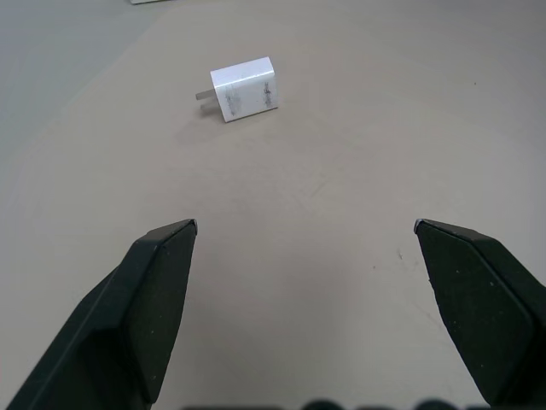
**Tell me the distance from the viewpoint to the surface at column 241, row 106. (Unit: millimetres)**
217 millimetres

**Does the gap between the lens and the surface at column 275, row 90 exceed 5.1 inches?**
Yep

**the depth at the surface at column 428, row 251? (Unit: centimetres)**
9.6 centimetres

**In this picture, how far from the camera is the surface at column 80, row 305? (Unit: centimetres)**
6.1 centimetres

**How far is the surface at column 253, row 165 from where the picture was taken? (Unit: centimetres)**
21.0 centimetres

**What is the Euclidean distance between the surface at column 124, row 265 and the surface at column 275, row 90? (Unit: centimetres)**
17.4 centimetres

